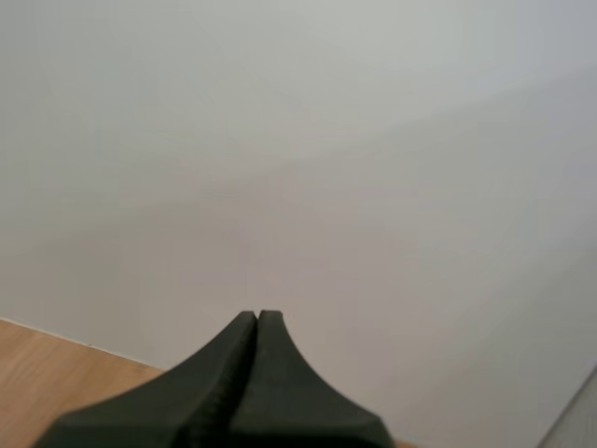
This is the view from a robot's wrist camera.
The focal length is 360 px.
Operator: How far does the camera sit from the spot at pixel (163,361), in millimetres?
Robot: 456 millimetres.
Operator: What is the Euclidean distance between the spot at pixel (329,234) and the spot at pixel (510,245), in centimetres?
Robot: 20.7 centimetres.
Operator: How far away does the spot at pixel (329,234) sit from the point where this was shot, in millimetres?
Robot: 400 millimetres.
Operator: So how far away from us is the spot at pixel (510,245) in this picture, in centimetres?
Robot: 40.8 centimetres.
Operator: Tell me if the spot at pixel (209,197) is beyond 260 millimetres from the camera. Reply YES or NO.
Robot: YES.
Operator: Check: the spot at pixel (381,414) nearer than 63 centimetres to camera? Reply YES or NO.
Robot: YES.
